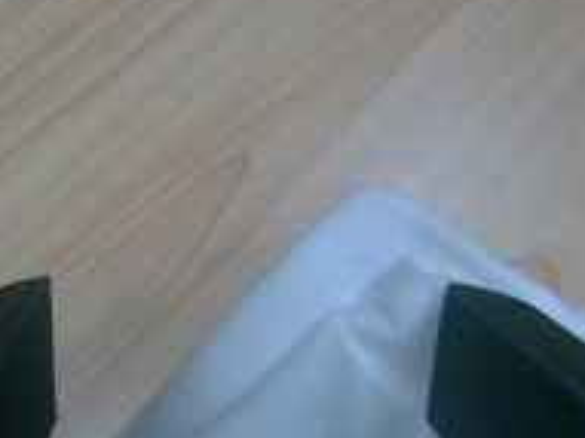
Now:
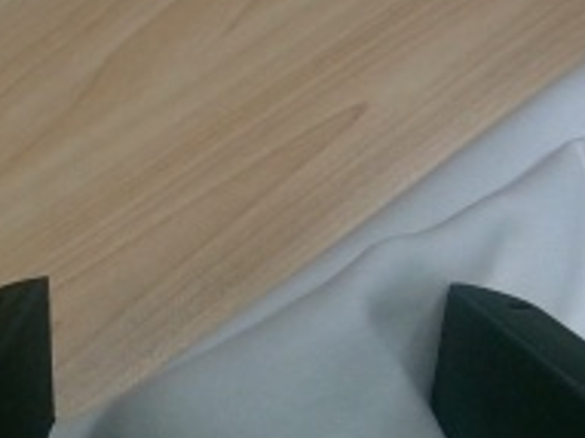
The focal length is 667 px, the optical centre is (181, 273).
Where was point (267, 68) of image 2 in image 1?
out of view
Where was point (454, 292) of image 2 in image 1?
on the gripper
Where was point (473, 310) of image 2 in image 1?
on the gripper
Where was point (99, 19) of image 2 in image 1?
out of view
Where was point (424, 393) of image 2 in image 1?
moved
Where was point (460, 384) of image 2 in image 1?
on the gripper
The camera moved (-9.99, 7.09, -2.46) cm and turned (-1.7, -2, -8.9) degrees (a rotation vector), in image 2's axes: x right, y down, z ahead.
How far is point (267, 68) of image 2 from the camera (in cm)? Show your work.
Same point in image 1: out of view, so can't triangulate
Depth by eye ≈ 17.7 cm
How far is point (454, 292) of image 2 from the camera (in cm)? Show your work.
Same point in image 1: it moves with the camera, so can't triangulate
Depth by eye ≈ 9.1 cm
